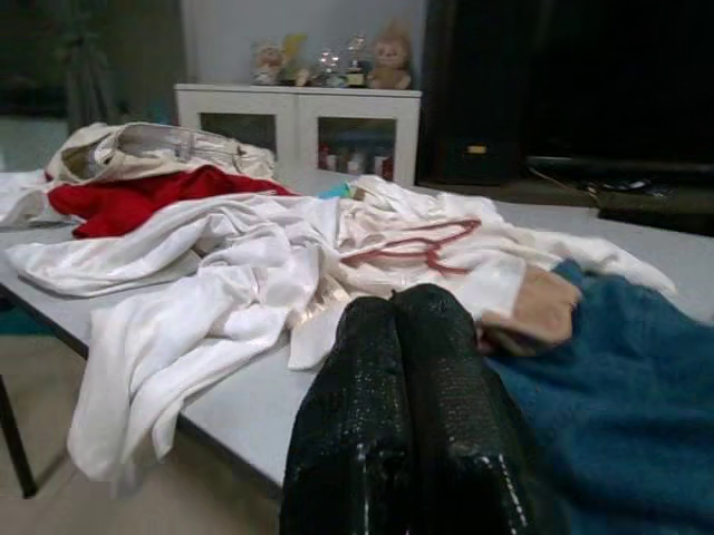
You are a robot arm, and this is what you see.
the spot at pixel (442, 221) depth estimate - 0.691 m
camera depth of the spot at pixel (518, 282) - 0.374 m
the spot at pixel (455, 390) distance from viewpoint - 0.064 m
which farther the spot at pixel (497, 246) or the spot at pixel (60, 215) - the spot at pixel (60, 215)
